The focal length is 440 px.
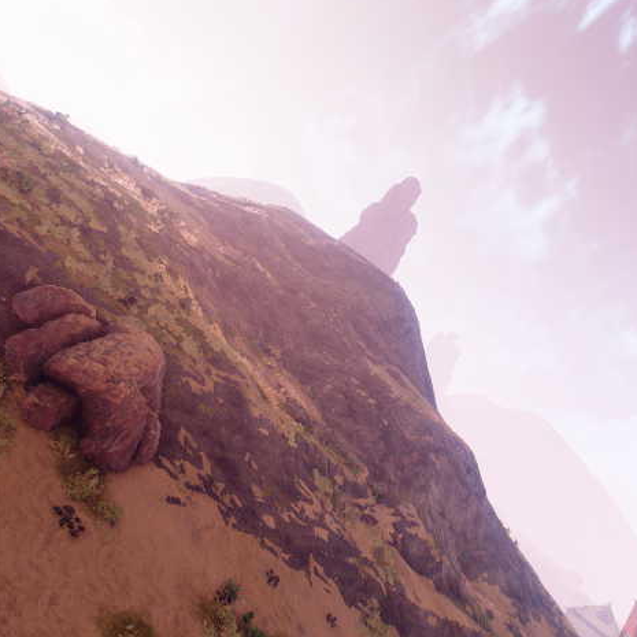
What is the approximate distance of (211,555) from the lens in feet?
41.8

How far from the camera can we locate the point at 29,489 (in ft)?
32.4

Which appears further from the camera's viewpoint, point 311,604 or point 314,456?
point 314,456

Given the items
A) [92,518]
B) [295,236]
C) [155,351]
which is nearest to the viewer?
[92,518]

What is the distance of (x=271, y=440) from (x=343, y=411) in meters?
10.2

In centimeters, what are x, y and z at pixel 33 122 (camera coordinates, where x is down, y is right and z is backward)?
(-1029, -1483, -2323)

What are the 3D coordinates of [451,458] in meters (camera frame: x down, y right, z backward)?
(10.63, 10.27, -33.83)

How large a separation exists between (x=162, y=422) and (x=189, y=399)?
1.74 metres

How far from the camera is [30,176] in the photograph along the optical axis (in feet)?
54.1

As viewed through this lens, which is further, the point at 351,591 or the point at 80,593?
the point at 351,591

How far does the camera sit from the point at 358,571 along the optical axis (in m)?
18.3

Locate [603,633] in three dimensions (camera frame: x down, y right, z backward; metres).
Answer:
(56.47, 51.48, -79.97)

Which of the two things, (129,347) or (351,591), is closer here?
(129,347)

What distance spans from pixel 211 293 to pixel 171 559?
1782cm

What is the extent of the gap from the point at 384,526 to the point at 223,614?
13116 millimetres

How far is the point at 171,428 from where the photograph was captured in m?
15.0

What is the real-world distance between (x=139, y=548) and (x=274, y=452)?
8.10 meters

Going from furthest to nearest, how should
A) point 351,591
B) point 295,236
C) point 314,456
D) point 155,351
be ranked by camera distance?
point 295,236 > point 314,456 > point 351,591 > point 155,351

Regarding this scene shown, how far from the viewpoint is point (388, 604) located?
18.3 meters

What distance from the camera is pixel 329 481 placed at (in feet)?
70.5

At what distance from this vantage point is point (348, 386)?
31.1 meters

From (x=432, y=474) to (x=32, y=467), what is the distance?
25.2 meters

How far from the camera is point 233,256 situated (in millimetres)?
33907
